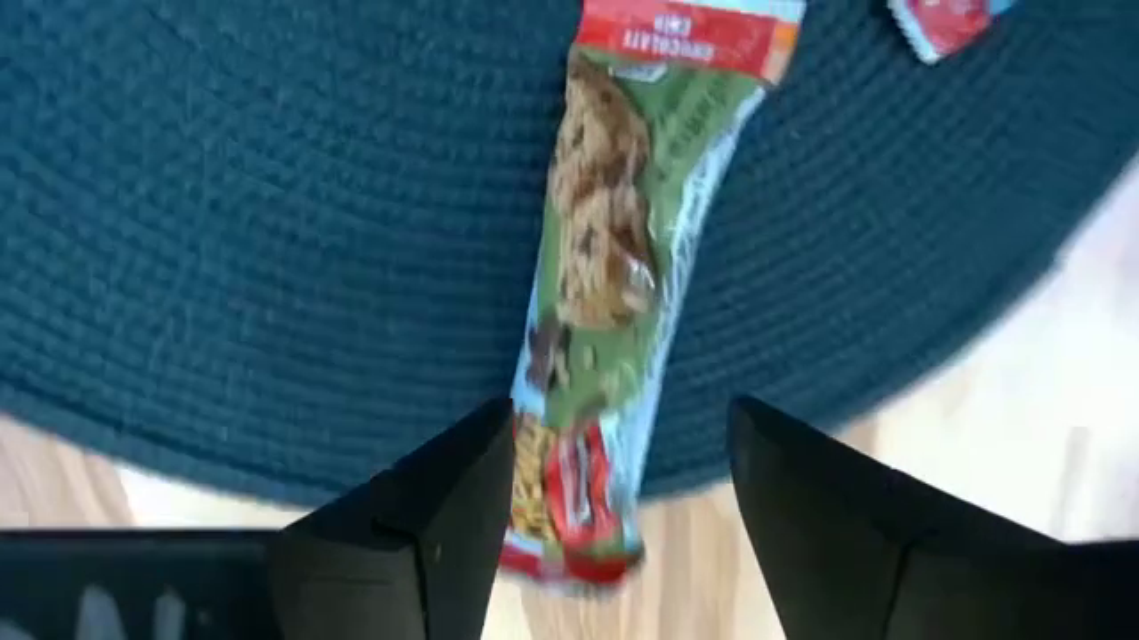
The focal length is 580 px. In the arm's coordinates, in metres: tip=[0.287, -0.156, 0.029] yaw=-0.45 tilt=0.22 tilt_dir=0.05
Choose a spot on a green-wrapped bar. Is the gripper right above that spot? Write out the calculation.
Green-wrapped bar: at (605, 267)
Going straight down, the gripper lands at: (612, 405)
Error right in the image ≈ -0.002 m
Error up in the image ≈ 0.029 m
Image right, in the arm's axes = (cos(yaw), sin(yaw)) = (cos(-0.45), sin(-0.45)) = (0.900, -0.435)
Image up, in the arm's axes = (-sin(yaw), cos(yaw)) = (0.435, 0.900)
Move = error right · image right + error up · image up = -0.002 · (0.900, -0.435) + 0.029 · (0.435, 0.900) = (0.011, 0.027) m
Target = tip + move = (0.287, -0.156) + (0.011, 0.027) = (0.298, -0.129) m
Distance to move = √(0.011² + 0.027²) = 0.029 m
Lined up (within 0.02 m)? 0.029 ≥ 0.02, so no
